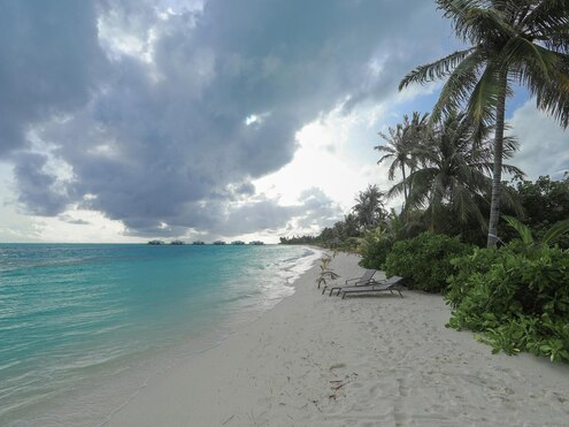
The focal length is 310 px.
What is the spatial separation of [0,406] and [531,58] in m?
13.1

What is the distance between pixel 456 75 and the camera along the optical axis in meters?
9.16

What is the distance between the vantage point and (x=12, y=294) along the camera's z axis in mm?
16033

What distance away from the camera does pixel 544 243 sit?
589 cm

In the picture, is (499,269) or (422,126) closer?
(499,269)

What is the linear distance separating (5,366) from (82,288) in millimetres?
13195

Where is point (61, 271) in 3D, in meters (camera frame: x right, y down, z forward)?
(-20.65, 5.38, 29.44)

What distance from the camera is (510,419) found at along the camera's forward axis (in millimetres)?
2908

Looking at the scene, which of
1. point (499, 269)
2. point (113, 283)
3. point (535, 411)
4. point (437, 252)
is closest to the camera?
point (535, 411)

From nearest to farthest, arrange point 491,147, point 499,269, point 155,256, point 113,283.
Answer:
point 499,269, point 491,147, point 113,283, point 155,256

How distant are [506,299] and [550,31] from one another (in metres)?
8.55

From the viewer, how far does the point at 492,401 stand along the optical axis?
3.23 m

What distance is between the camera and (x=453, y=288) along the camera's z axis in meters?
6.95

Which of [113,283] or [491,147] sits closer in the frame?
[491,147]

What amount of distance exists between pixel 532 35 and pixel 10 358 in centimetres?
1583

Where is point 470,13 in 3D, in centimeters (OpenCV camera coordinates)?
(481, -514, 776)

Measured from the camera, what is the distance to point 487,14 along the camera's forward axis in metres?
8.06

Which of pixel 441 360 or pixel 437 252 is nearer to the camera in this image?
pixel 441 360

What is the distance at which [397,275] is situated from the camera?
37.8 feet

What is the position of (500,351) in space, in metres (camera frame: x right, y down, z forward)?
(3.22, 2.06, 4.46)

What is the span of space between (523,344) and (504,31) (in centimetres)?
880

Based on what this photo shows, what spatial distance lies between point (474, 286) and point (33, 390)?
8164 mm

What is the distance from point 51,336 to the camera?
27.0ft
